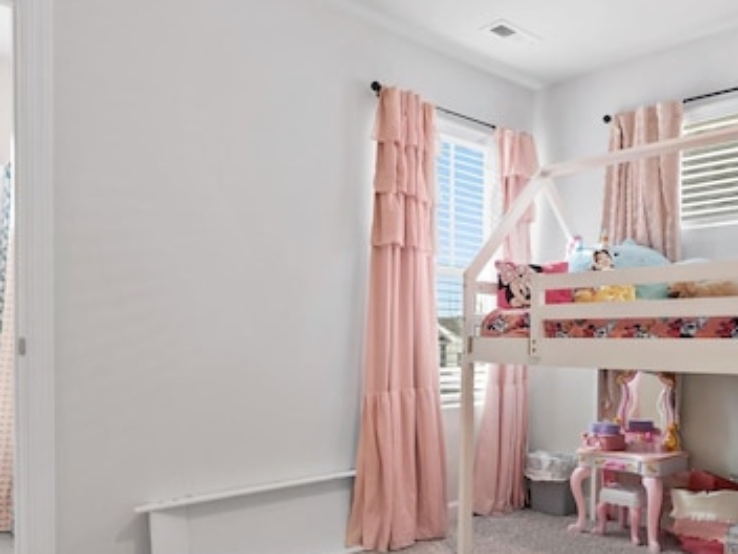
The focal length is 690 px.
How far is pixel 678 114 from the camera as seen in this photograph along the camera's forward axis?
10.5ft

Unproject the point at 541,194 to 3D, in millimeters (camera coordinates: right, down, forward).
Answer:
(965, -452, 3800)

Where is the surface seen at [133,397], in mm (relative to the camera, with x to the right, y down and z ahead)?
(-796, 427, 2499)

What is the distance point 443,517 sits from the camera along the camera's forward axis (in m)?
3.03

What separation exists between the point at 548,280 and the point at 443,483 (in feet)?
3.77

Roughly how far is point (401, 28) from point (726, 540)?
2.60 meters

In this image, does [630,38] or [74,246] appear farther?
[630,38]

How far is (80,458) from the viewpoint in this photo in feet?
7.81

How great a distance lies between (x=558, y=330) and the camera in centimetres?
257

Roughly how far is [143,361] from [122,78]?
3.13 ft

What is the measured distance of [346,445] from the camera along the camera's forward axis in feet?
9.91

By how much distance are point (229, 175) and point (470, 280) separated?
101 centimetres

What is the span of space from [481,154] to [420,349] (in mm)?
1201

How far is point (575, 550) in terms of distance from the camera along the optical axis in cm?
273

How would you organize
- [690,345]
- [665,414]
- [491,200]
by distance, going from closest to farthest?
[690,345] → [665,414] → [491,200]

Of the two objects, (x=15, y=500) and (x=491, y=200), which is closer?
(x=15, y=500)

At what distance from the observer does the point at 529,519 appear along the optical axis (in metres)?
3.26

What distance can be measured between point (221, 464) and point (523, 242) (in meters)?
1.92

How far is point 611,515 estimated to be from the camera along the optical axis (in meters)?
3.16

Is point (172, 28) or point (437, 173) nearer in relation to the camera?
point (172, 28)

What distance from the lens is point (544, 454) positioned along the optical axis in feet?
11.3

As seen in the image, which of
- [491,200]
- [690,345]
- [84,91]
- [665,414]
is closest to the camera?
[690,345]

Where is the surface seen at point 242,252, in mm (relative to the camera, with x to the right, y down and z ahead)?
(-470, -80, 2799)
